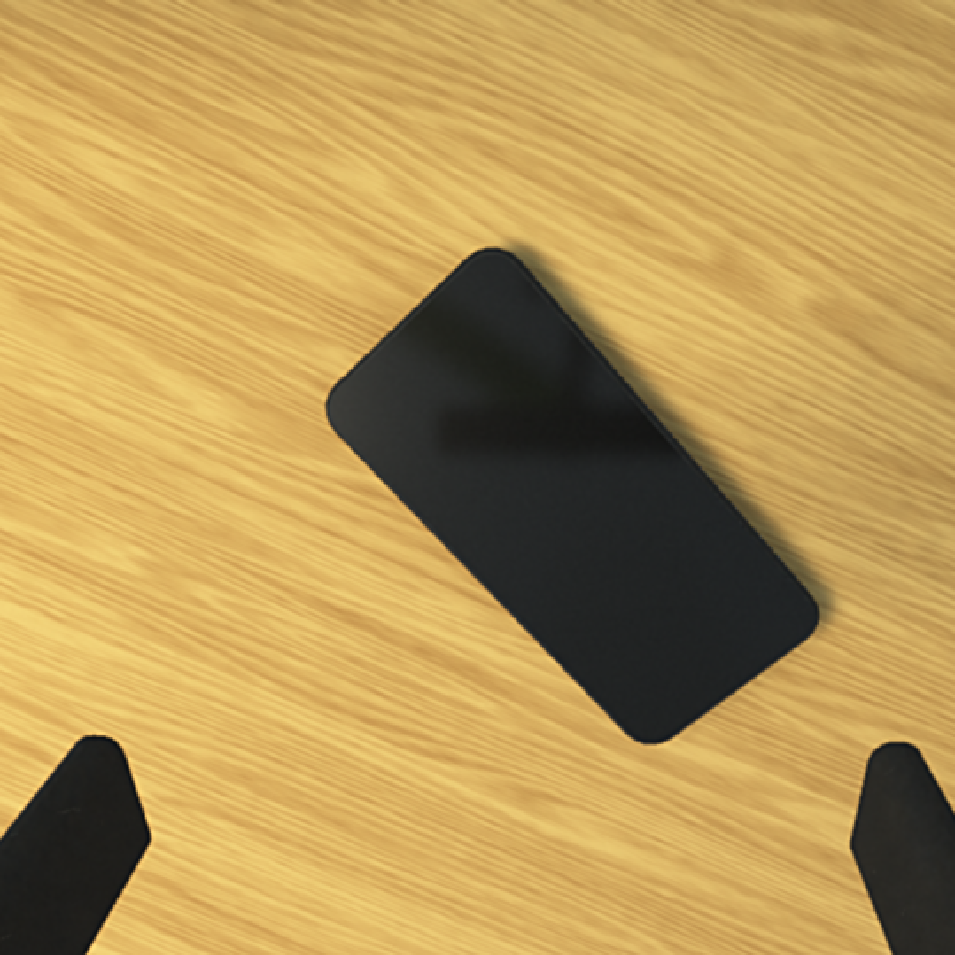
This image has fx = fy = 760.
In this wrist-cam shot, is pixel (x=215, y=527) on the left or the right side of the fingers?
Left
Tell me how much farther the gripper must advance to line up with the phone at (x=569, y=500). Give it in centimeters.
13.0 centimetres
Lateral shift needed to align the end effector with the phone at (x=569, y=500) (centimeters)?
Right 1.2 centimetres
